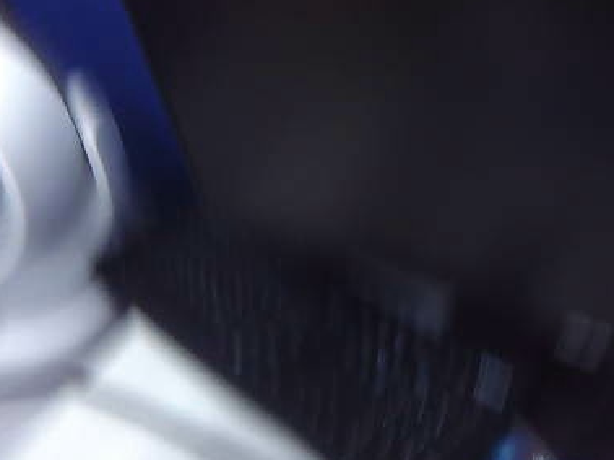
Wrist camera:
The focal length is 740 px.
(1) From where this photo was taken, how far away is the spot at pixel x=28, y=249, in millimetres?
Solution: ~642 millimetres
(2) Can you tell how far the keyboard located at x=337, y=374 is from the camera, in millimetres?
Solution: ~610 millimetres
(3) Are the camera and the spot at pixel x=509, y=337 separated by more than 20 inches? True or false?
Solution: True
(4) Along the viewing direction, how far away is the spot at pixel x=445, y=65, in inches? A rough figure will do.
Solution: ~14 inches
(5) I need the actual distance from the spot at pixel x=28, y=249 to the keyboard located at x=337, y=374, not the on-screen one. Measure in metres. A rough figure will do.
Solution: ~0.27 metres
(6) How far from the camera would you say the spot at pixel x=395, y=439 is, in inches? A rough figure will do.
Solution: ~22 inches
